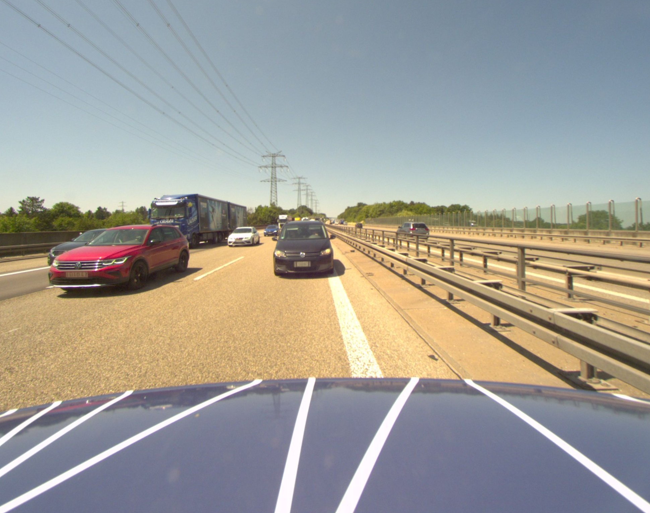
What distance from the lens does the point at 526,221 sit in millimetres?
35292

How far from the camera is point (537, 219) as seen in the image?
33.6 m

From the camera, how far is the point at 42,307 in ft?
21.5

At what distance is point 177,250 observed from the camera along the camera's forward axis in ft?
31.7

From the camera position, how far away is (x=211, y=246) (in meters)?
23.4

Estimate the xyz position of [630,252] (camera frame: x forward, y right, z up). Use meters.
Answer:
(19.86, 18.84, 0.34)

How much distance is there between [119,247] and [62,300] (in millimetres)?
2236

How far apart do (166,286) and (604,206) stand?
33.0 m

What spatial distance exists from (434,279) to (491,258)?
12.9 ft

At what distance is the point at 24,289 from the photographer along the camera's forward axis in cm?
843

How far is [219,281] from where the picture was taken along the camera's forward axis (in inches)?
355

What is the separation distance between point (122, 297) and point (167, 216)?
15.3 metres

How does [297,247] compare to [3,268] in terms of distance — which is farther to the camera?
[3,268]

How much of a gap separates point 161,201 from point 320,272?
1616 centimetres

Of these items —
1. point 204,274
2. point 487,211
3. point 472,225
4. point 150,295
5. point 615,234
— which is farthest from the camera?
point 472,225

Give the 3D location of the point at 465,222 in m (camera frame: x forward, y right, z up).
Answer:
(49.13, 22.07, 5.55)

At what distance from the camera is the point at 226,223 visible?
28.9m

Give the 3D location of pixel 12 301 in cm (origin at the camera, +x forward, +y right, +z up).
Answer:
(704, -745, -107)

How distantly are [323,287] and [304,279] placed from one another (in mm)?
1359

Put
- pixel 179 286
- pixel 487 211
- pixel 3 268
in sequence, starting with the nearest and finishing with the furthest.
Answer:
pixel 179 286, pixel 3 268, pixel 487 211

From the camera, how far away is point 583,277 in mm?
5459

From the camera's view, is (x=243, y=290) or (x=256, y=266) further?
(x=256, y=266)
